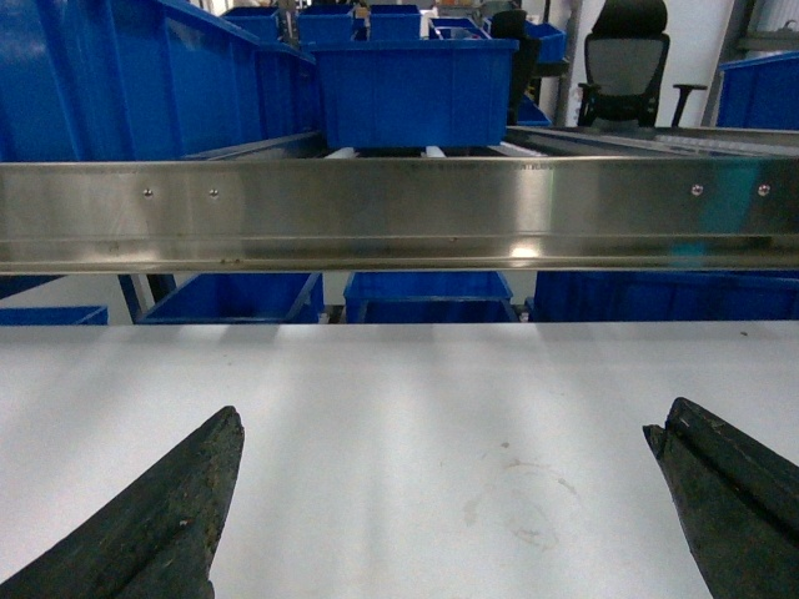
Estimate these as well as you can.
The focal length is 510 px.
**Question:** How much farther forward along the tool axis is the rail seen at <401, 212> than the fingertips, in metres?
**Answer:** Approximately 0.347 metres.

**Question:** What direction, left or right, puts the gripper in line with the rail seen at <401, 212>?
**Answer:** Left.

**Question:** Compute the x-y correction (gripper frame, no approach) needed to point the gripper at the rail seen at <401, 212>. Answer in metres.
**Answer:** Left 0.018 metres; down 0.079 metres.

